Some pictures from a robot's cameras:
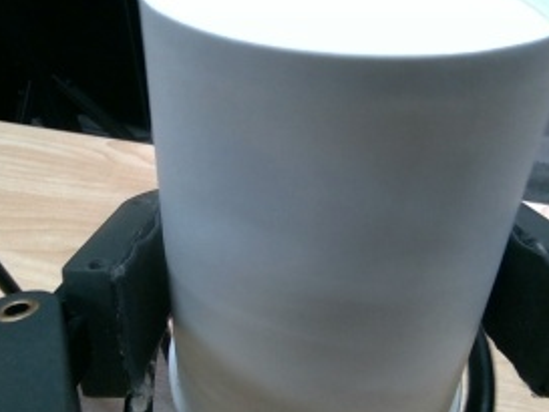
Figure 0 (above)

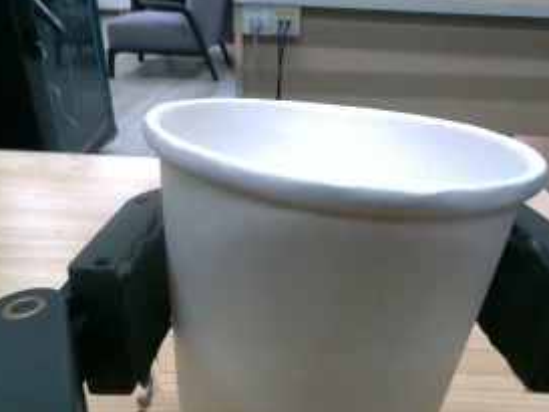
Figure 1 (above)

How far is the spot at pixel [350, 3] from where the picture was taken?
122.1 centimetres
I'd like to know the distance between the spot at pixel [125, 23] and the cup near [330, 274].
327.1 centimetres
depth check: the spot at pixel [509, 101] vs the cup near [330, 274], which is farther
The spot at pixel [509, 101]
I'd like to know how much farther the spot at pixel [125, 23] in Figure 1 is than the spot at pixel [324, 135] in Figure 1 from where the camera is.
279.0 centimetres
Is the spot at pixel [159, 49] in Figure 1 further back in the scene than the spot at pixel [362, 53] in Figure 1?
Yes
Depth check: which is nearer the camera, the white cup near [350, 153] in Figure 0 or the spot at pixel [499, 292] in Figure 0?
The white cup near [350, 153] in Figure 0
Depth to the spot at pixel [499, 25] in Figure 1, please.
123.3 centimetres
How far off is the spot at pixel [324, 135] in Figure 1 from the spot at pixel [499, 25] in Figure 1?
138.0 centimetres
